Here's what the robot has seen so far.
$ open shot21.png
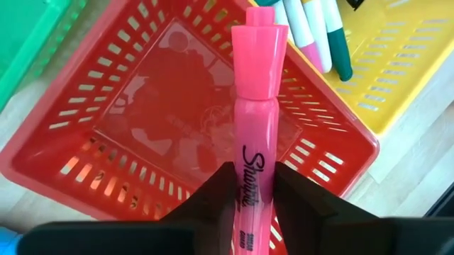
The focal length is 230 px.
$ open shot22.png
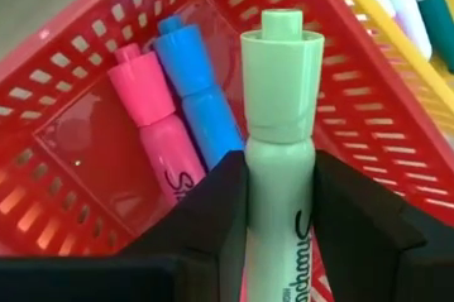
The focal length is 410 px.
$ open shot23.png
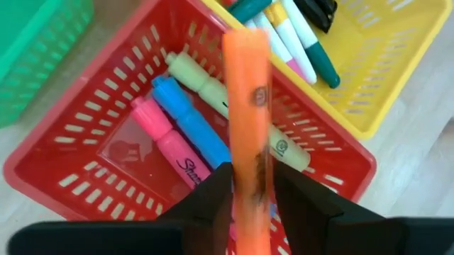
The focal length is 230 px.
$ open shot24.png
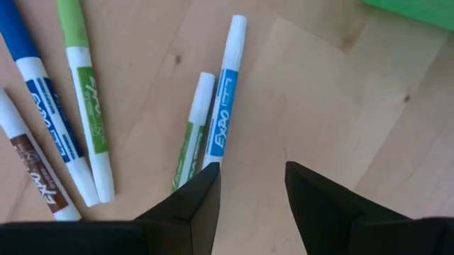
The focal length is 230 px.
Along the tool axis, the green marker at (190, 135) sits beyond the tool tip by 1.9 centimeters.
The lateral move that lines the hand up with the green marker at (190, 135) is 3.1 centimeters to the left.
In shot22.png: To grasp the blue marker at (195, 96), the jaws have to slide left.
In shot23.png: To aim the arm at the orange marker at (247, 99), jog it 0.4 centimeters to the left and 3.8 centimeters up.
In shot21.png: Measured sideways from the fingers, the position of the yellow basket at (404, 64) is 10.5 centimeters to the right.
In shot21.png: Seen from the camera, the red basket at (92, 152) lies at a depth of 13.4 centimeters.
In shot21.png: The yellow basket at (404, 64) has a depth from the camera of 14.9 centimeters.
